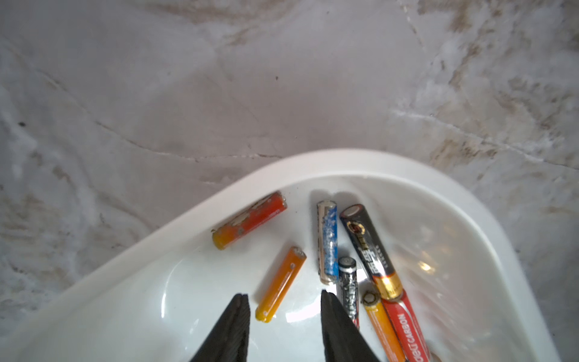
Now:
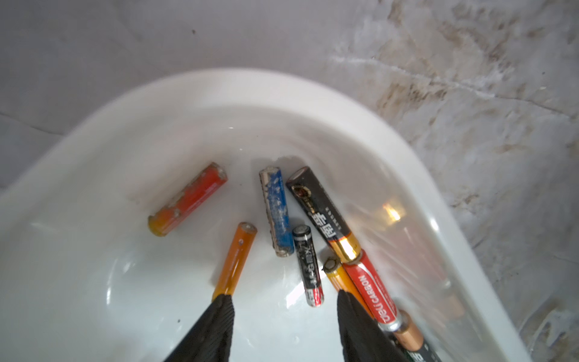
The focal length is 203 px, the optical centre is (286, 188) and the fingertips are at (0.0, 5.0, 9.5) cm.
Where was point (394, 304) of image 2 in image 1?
[427, 346]
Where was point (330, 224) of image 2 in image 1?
[377, 261]
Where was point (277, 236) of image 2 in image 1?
[325, 265]
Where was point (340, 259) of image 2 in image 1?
[380, 295]
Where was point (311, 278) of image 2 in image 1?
[351, 309]
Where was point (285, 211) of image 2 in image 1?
[335, 243]
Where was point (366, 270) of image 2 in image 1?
[406, 310]
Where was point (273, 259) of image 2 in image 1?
[316, 284]
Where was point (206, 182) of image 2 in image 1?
[270, 207]
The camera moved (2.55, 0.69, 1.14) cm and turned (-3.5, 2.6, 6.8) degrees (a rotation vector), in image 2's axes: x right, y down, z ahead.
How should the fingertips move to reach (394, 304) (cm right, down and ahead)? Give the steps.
Same point in image 1: (427, 346)
Lens distortion: small
With the camera's turn undone = (427, 346) rotated by (3.5, -2.6, -6.8) degrees = (424, 307)
Shift in x = 424 - 394 = 30 px
Pixels from centre = 424 - 286 = 138 px
Depth = (focal length * move right - pixels from centre * move ahead) / shift = (203 * 2.55 - 138 * 1.14) / 30 = (517.65 - 157.32) / 30 = 360.33 / 30 = 12.0 cm
Right of the camera ~ 6.4 cm
Down from the camera ~ 6.4 cm
From the fingertips = (right, down, depth) - fingertips = (6.4, 6.4, 12.0) - (0.0, 5.0, 9.5) = (6.4, 1.4, 2.5) cm
Between the fingers? no
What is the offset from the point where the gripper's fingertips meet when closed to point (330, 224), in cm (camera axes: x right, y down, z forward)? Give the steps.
Same point in image 1: (377, 261)
Lens distortion: small
With the camera's turn undone = (377, 261) rotated by (3.5, -2.6, -6.8) degrees = (372, 236)
Shift in x = 372 - 330 = 42 px
Pixels from centre = 372 - 286 = 86 px
Depth = (focal length * move right - pixels from centre * move ahead) / shift = (203 * 2.55 - 86 * 1.14) / 42 = (517.65 - 98.04) / 42 = 419.61 / 42 = 10.0 cm
Right of the camera = (x - centre x) * depth / focal length = (330 - 286) * 10.0 / 203 = 2.2 cm
Down from the camera = (y - centre y) * depth / focal length = (224 - 188) * 10.0 / 203 = 1.8 cm
From the fingertips = (right, down, depth) - fingertips = (2.2, 1.8, 10.0) - (0.0, 5.0, 9.5) = (2.2, -3.2, 0.5) cm
Between the fingers? no
